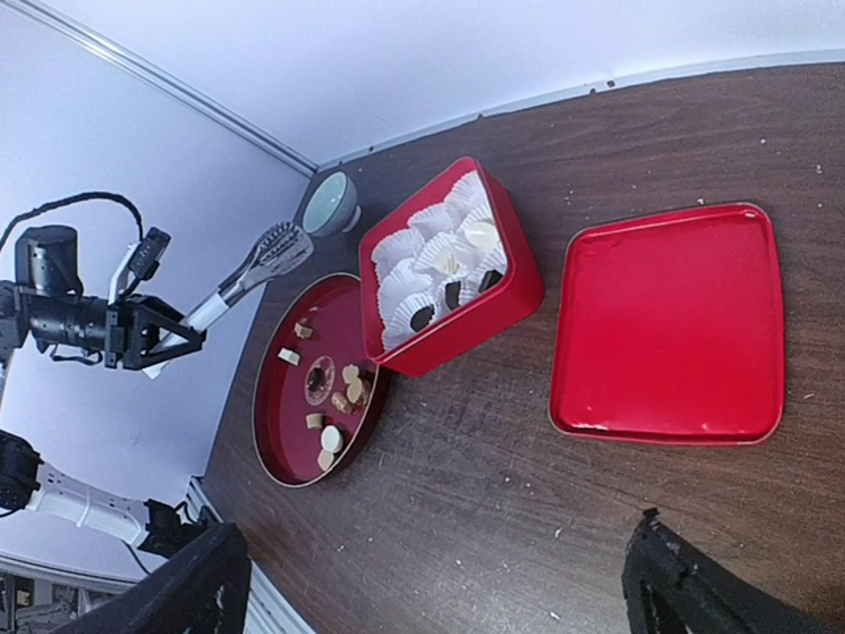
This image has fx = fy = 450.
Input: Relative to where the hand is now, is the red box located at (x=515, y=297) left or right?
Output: right
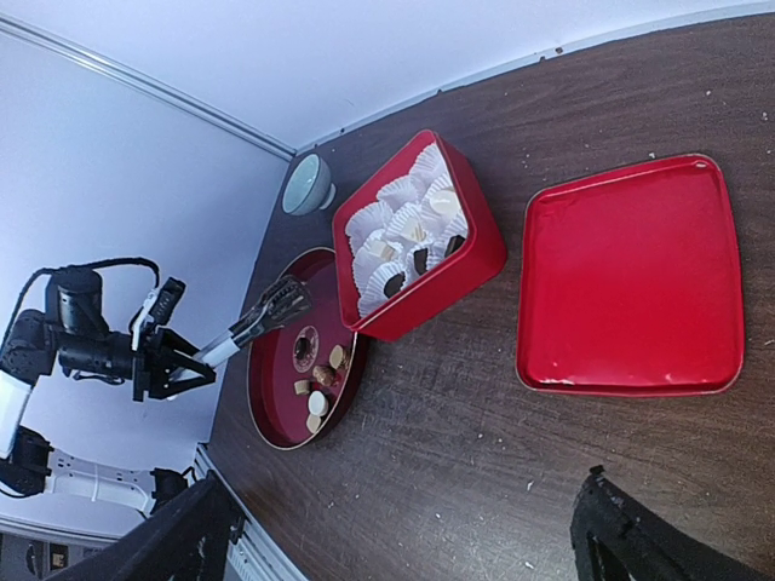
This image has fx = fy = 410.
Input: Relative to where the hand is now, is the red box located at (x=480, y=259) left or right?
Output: right
